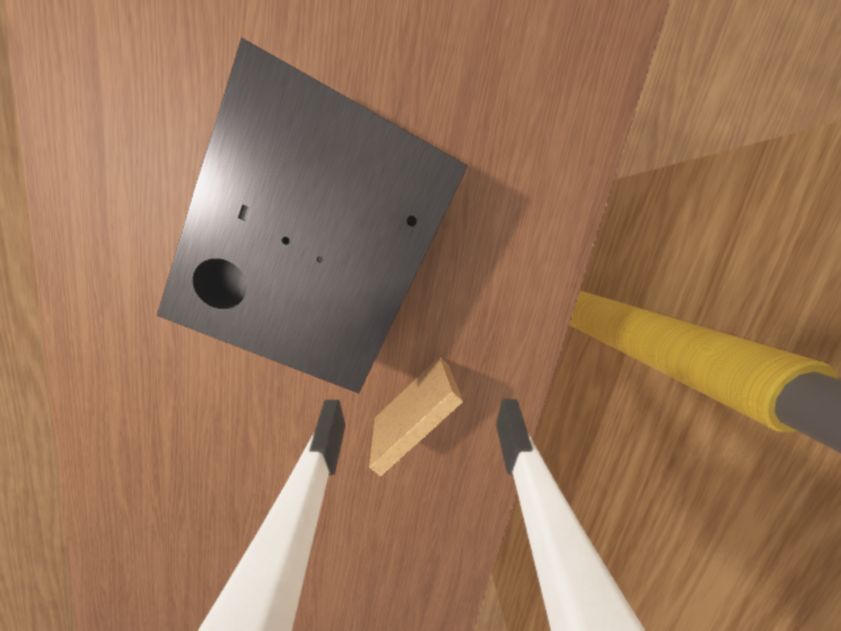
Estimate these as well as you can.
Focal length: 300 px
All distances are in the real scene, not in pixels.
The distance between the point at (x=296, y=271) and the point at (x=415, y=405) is 15 cm.
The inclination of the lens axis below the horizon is 75 degrees.
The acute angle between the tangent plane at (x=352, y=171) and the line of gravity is 90 degrees.
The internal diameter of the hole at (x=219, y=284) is 4 cm.
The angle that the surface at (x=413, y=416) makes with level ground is 89 degrees.
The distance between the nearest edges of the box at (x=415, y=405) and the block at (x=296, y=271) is 5 cm.
